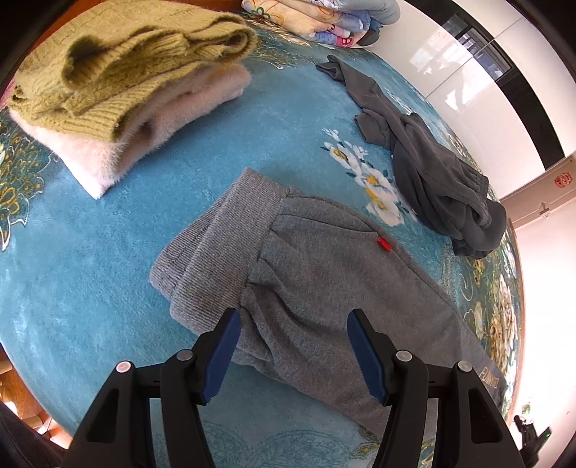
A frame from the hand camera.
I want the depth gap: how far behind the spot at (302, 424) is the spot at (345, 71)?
about 233 mm

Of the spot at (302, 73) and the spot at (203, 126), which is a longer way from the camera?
the spot at (302, 73)

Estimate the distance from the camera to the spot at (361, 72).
about 397 mm

